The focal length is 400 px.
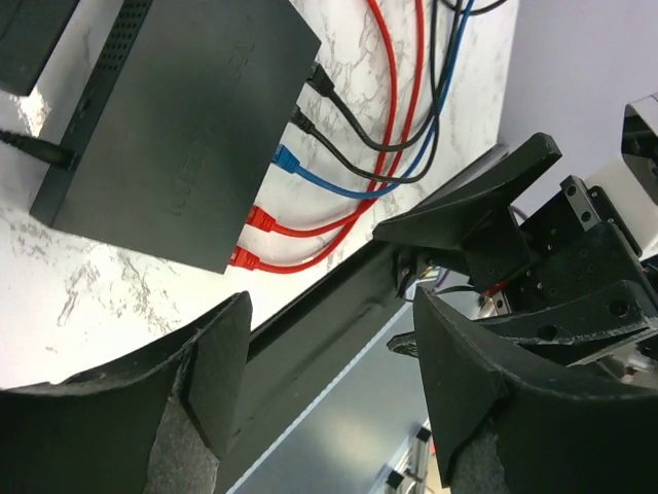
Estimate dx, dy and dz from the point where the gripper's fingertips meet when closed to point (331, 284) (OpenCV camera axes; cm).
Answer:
(-0.2, 1.7, 25.6)

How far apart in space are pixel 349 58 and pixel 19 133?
230 mm

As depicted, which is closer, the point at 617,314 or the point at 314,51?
the point at 617,314

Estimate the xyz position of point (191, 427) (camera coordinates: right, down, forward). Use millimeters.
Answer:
(-31, 39, 86)

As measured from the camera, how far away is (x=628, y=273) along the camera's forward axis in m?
0.19

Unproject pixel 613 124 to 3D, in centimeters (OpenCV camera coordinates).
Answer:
(43.5, -19.5, 62.3)

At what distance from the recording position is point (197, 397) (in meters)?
0.09

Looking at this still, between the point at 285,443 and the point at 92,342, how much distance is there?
25.4 centimetres

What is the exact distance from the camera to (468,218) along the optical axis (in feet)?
0.89

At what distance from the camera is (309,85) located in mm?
291

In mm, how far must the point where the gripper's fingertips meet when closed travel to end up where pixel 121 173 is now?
111

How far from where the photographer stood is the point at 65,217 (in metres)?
0.17

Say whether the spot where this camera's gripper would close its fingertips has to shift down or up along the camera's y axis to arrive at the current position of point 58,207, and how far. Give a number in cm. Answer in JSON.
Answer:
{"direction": "up", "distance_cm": 3.5}

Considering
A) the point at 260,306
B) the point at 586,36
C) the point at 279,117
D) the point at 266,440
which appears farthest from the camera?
the point at 586,36

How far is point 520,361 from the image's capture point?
0.269 feet

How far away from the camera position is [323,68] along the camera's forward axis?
29.6 centimetres

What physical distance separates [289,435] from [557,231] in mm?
320

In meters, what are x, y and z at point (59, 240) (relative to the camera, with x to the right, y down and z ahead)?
(-0.131, -0.004, 0.190)

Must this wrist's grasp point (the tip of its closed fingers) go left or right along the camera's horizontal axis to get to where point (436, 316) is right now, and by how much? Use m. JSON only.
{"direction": "right", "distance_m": 0.031}

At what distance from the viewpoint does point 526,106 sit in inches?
26.91

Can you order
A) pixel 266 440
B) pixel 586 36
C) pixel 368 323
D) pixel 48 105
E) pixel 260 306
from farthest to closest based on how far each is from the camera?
pixel 586 36 → pixel 368 323 → pixel 266 440 → pixel 260 306 → pixel 48 105

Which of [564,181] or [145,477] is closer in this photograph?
[145,477]

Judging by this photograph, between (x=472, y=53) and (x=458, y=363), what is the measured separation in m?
0.50

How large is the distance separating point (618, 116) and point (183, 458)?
74.9cm

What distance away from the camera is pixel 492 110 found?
2.032 ft

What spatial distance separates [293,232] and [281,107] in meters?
0.10

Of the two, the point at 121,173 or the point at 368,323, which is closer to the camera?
the point at 121,173
